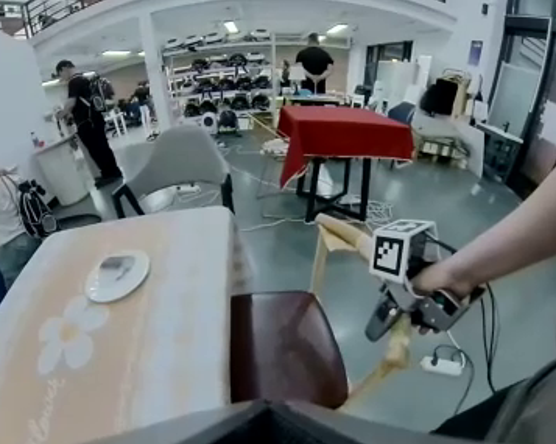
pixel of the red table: [343, 139]
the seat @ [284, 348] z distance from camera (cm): 54
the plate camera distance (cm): 42
